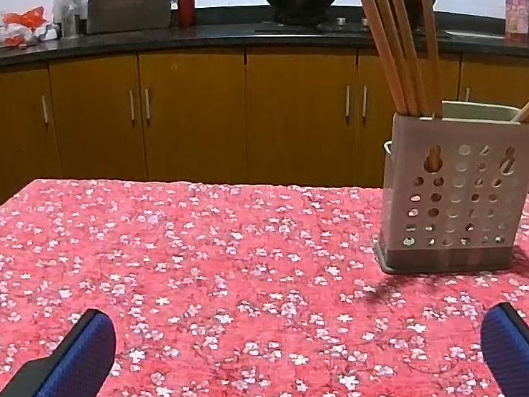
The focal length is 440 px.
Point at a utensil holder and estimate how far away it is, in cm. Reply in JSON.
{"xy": [457, 175], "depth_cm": 34.8}
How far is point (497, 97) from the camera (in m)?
1.506
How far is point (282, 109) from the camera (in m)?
1.508
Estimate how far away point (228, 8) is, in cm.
189.1
